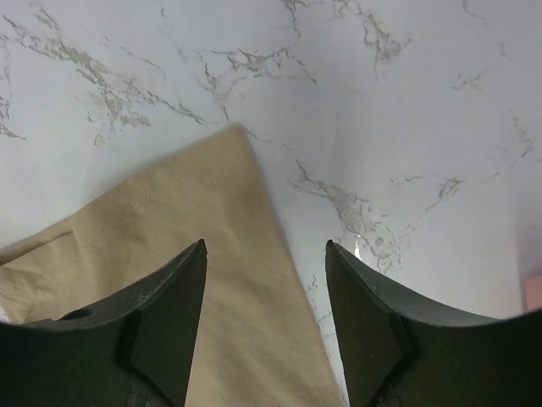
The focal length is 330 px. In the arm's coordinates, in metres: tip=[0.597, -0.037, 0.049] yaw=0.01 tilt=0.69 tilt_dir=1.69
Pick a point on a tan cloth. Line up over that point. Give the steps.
Tan cloth: at (260, 354)
Where the gripper would land: (270, 233)
Offset right in the picture: about -0.008 m
Offset up in the picture: about -0.075 m
Picture right, in the arm's axes = (cos(yaw), sin(yaw)) = (cos(0.01), sin(0.01)) = (1.000, 0.010)
Picture up, in the arm's axes = (-sin(yaw), cos(yaw)) = (-0.010, 1.000)
Move = offset right * picture right + offset up * picture up = -0.008 * (1.000, 0.010) + (-0.075) * (-0.010, 1.000) = (-0.007, -0.075) m
Goal = tip + move = (0.597, -0.037) + (-0.007, -0.075) = (0.590, -0.112) m
Length of the move = sqrt((-0.007)^2 + (-0.075)^2) = 0.075 m
Lined up before the move (within 0.02 m)? 0.075 >= 0.02, so no
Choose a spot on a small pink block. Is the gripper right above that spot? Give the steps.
Small pink block: at (533, 283)
Where the gripper would land: (270, 233)
Offset right in the picture: about 0.133 m
Offset up in the picture: about -0.023 m
Picture right, in the arm's axes = (cos(yaw), sin(yaw)) = (cos(0.01), sin(0.01)) = (1.000, 0.010)
Picture up, in the arm's axes = (-sin(yaw), cos(yaw)) = (-0.010, 1.000)
Move = offset right * picture right + offset up * picture up = 0.133 * (1.000, 0.010) + (-0.023) * (-0.010, 1.000) = (0.133, -0.022) m
Goal = tip + move = (0.597, -0.037) + (0.133, -0.022) = (0.730, -0.059) m
Length of the move = sqrt(0.133^2 + (-0.022)^2) = 0.135 m
Lined up (within 0.02 m)? 0.135 >= 0.02, so no
